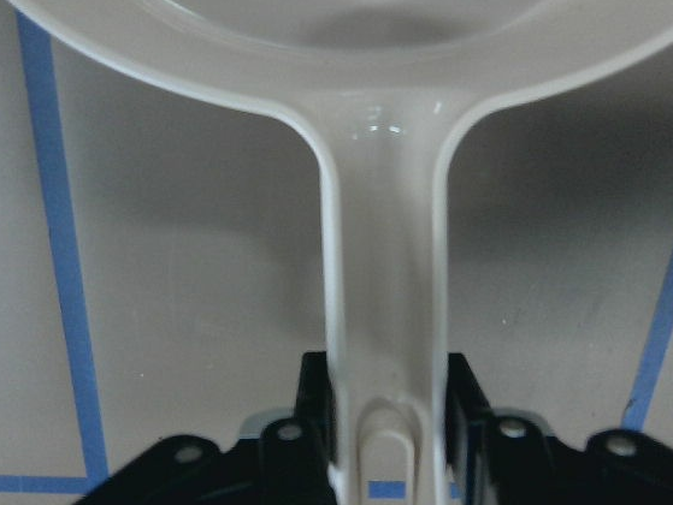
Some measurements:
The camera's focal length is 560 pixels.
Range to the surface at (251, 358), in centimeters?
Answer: 23.1 centimeters
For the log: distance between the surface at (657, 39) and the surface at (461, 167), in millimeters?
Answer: 78 millimeters
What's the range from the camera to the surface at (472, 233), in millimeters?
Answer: 212 millimeters
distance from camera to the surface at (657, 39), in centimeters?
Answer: 13.5 centimeters
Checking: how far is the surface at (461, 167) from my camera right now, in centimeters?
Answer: 20.3 centimeters
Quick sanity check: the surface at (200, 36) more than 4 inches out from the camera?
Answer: yes
